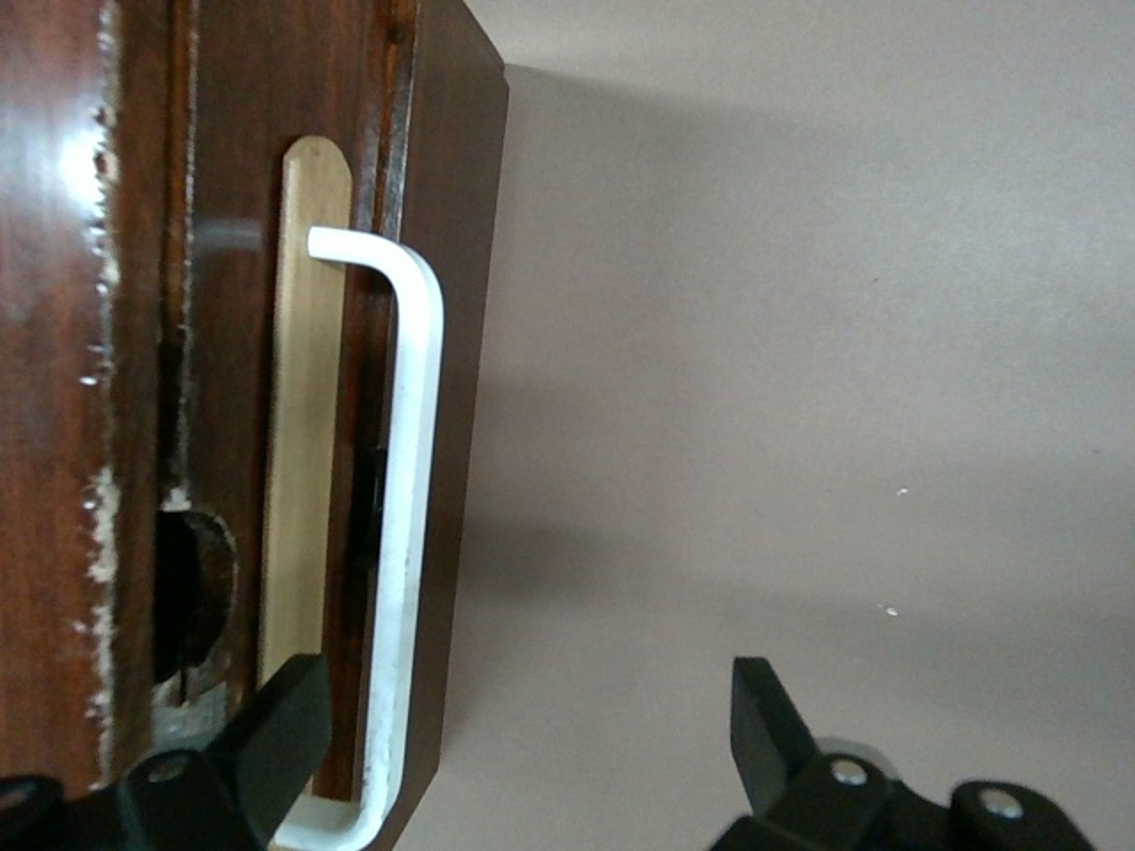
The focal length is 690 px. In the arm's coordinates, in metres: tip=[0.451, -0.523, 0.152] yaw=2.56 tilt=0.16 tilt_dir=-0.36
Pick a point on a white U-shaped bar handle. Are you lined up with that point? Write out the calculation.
White U-shaped bar handle: pixel (321, 823)
Spot straight below the gripper: (605, 523)
Error right in the picture ≈ -0.062 m
Error up in the picture ≈ -0.046 m
Picture right, in the arm's axes = (cos(yaw), sin(yaw)) = (cos(2.56), sin(2.56)) = (-0.836, 0.549)
Picture up, in the arm's axes = (-sin(yaw), cos(yaw)) = (-0.549, -0.836)
Move = error right * picture right + error up * picture up = -0.062 * (-0.836, 0.549) + (-0.046) * (-0.549, -0.836) = (0.077, 0.004) m
Target = tip + move = (0.451, -0.523) + (0.077, 0.004) = (0.528, -0.519) m
Length of the move = sqrt(0.077^2 + 0.004^2) = 0.077 m
Lined up (within 0.02 m)? 0.077 >= 0.02, so no
